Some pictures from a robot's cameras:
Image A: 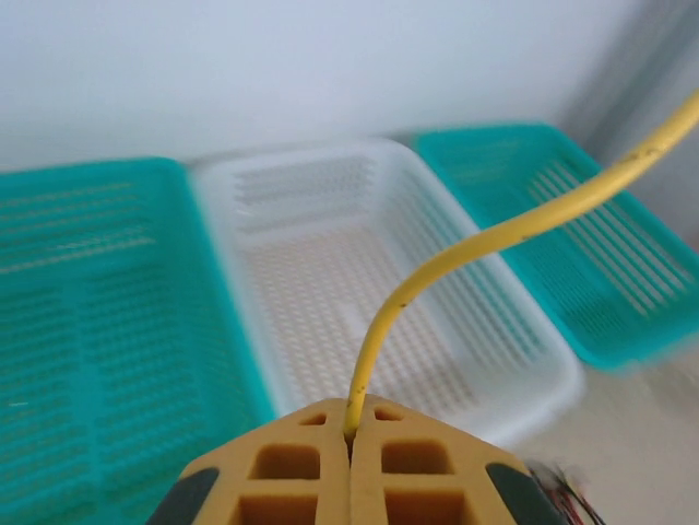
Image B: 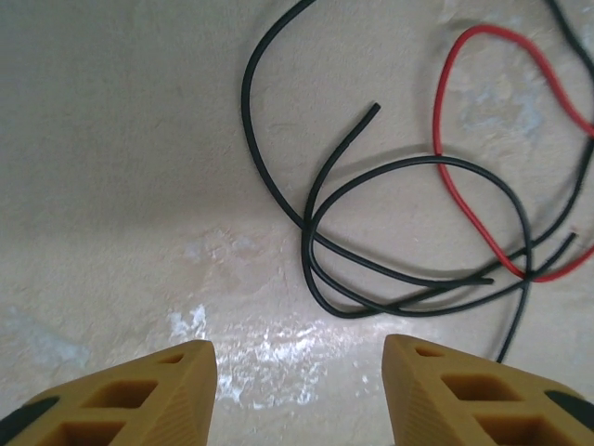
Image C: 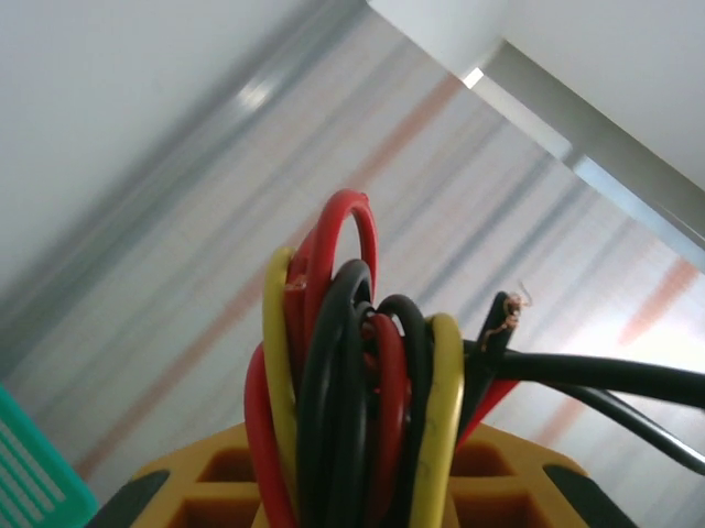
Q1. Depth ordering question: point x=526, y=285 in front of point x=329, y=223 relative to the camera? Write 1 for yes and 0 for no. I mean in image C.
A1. 0

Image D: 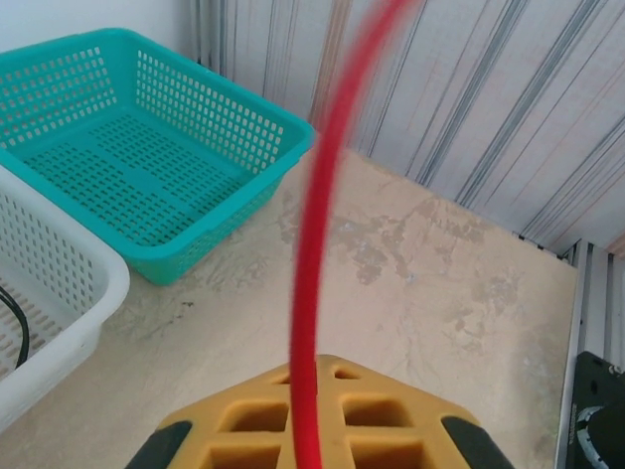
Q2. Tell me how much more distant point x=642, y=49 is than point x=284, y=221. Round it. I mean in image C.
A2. Roughly 43 centimeters farther from the camera.

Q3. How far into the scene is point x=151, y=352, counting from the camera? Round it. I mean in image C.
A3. About 74 centimeters.

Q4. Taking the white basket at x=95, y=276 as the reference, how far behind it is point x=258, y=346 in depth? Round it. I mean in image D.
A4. That's about 8 centimeters.

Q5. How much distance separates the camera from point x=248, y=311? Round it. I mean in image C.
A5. Looks like 74 centimeters.

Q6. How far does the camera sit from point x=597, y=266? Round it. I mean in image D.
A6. 55 centimeters from the camera.

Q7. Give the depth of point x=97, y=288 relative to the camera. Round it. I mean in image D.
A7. Roughly 31 centimeters.

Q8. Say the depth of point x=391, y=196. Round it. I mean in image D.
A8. Looks like 57 centimeters.

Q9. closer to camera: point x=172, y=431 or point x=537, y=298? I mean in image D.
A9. The closer one is point x=172, y=431.

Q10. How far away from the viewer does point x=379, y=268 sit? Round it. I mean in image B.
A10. Roughly 16 centimeters.

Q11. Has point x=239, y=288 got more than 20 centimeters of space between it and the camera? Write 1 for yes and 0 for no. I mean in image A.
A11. 1

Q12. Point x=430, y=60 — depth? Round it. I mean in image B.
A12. Roughly 15 centimeters.

